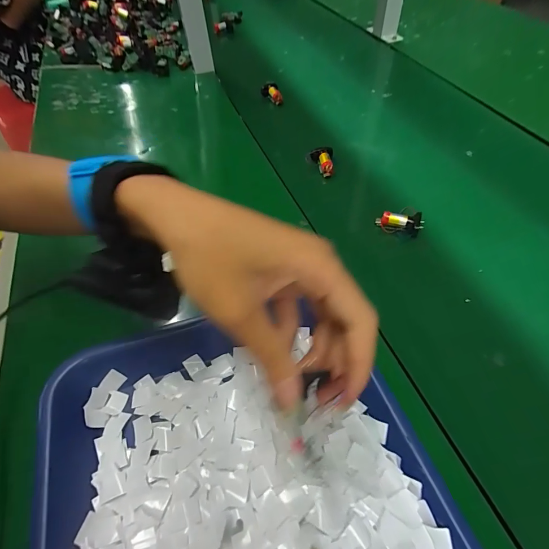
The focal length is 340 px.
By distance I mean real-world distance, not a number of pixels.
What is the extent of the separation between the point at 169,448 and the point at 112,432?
0.049 m

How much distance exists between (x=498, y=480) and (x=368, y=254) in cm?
25.4

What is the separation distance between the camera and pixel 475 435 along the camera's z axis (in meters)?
0.308

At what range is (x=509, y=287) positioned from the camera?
363 millimetres

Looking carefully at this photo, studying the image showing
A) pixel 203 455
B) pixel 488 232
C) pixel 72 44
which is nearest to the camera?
pixel 203 455

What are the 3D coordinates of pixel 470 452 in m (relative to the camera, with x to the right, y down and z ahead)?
(0.177, 0.161, 0.303)

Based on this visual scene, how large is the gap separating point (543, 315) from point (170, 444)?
377mm

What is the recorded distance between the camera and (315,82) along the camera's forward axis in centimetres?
72.8

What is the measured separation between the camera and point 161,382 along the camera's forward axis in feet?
0.951

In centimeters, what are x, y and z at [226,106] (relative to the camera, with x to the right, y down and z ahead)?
(-8.8, -30.7, 61.3)

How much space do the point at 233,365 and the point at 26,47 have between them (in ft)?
4.329

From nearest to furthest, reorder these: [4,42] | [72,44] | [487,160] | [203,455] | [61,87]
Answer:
[203,455] → [487,160] → [61,87] → [72,44] → [4,42]

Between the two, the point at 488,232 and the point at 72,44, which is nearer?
the point at 488,232

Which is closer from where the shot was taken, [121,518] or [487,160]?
[121,518]

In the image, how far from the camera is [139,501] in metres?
0.229

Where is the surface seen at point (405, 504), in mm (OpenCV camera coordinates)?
(85, 149, 218)

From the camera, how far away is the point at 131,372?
0.286m

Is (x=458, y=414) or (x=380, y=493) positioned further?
(x=458, y=414)

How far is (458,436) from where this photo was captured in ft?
1.028

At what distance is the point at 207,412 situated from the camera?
10.71 inches

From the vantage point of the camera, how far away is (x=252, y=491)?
22.7 cm

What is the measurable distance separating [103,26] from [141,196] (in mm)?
838

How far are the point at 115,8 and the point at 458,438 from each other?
101.2cm
